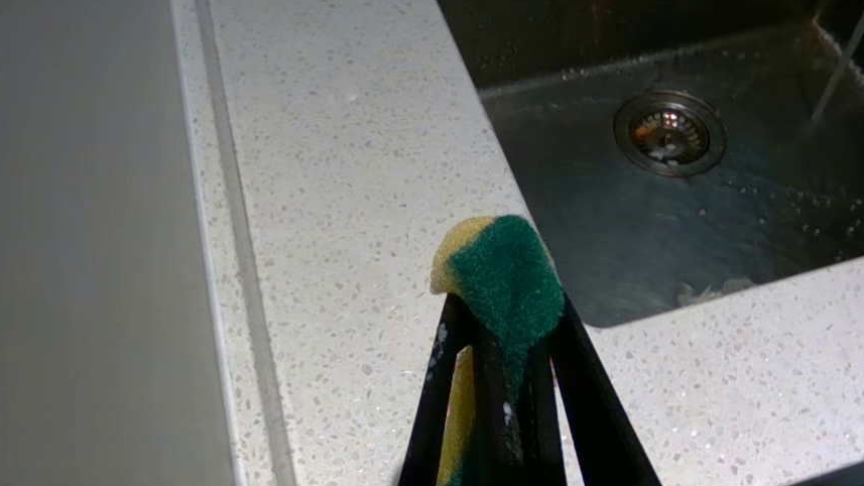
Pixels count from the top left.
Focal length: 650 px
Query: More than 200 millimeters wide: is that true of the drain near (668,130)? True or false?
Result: False
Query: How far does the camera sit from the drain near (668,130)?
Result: Roughly 71.2 centimeters from the viewpoint.
